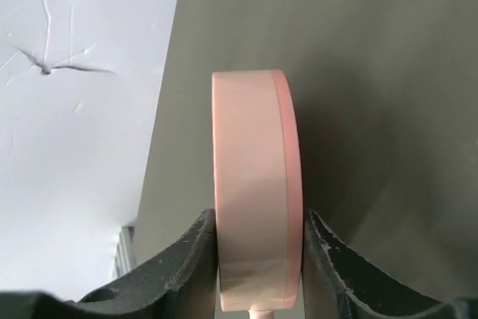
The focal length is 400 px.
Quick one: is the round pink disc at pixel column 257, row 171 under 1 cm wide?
No.
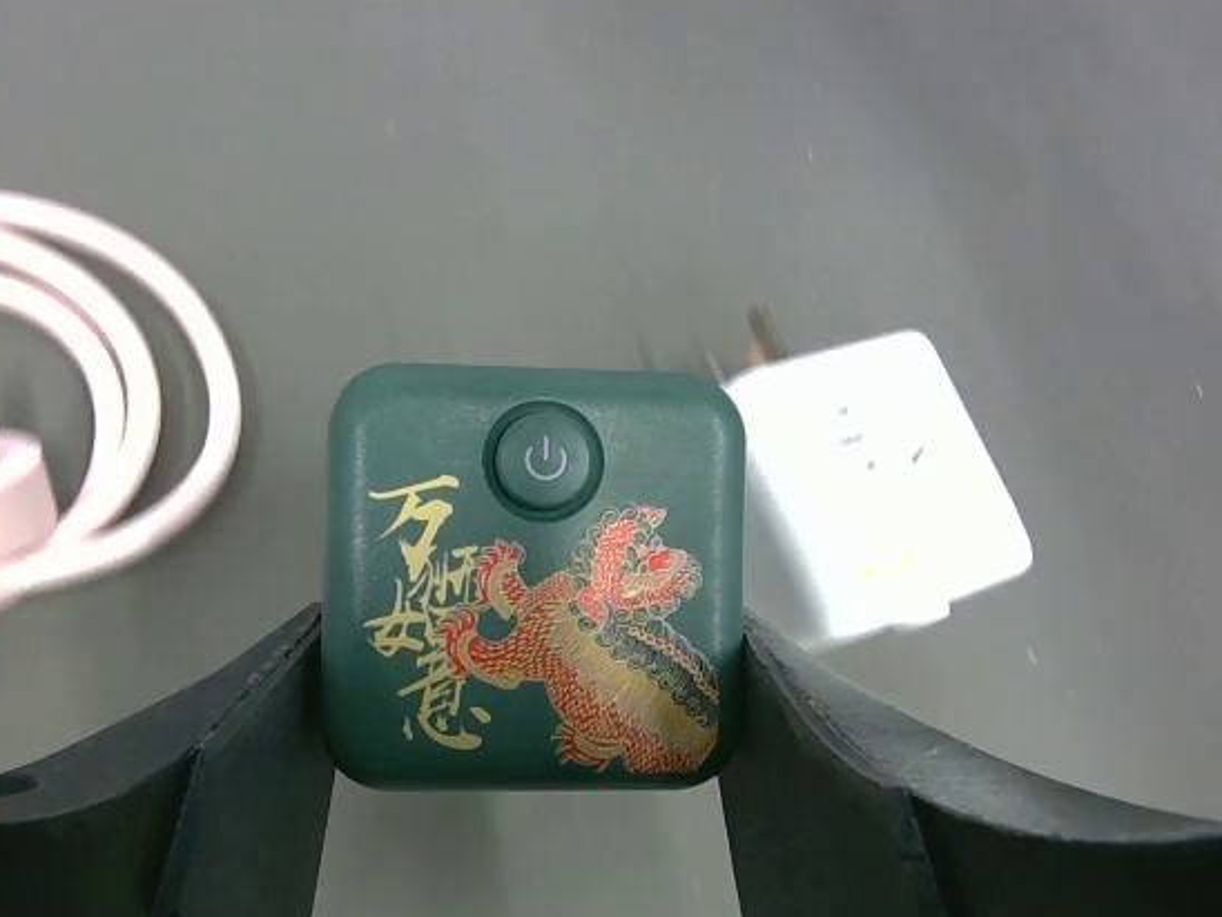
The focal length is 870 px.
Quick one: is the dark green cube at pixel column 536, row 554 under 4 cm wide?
No.
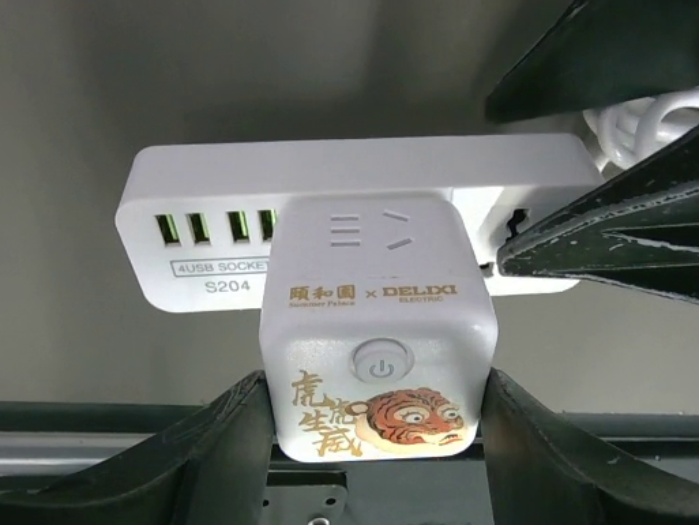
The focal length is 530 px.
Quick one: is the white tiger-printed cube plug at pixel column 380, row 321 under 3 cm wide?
No.
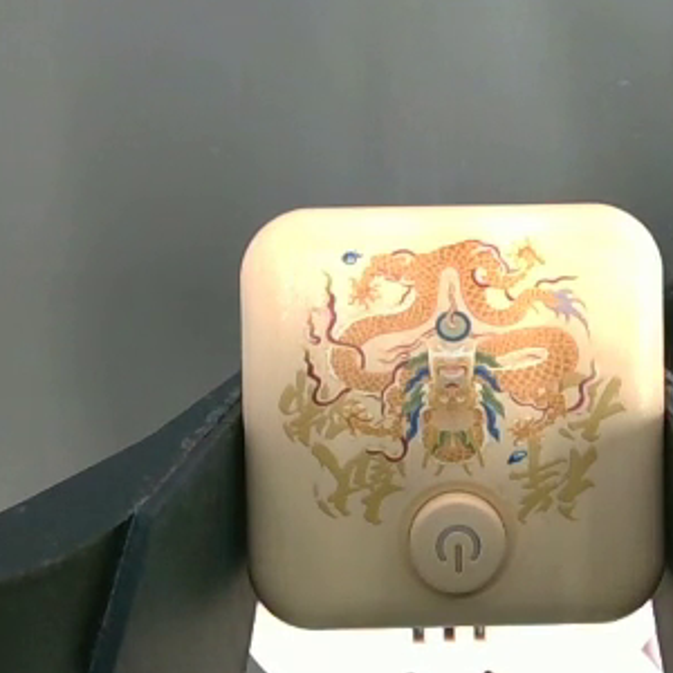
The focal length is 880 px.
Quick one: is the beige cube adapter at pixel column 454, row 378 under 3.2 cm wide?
No.
